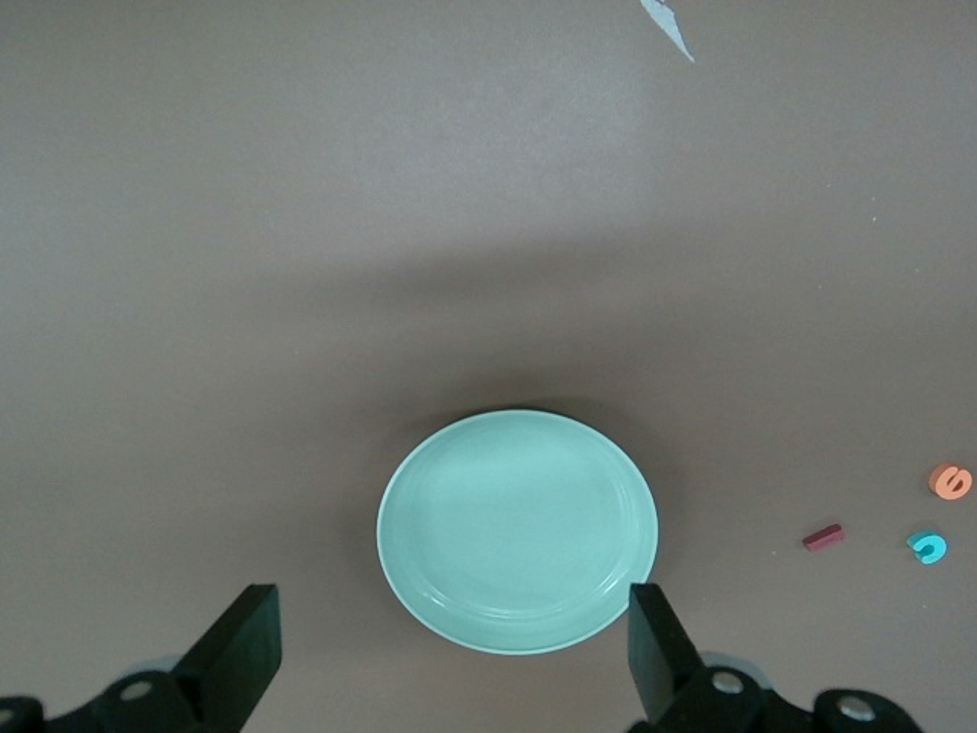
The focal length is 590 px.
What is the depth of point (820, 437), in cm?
42.0
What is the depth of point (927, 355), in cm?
40.2
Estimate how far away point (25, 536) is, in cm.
44.5
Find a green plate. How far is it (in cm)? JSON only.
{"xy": [516, 526], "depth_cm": 43.6}
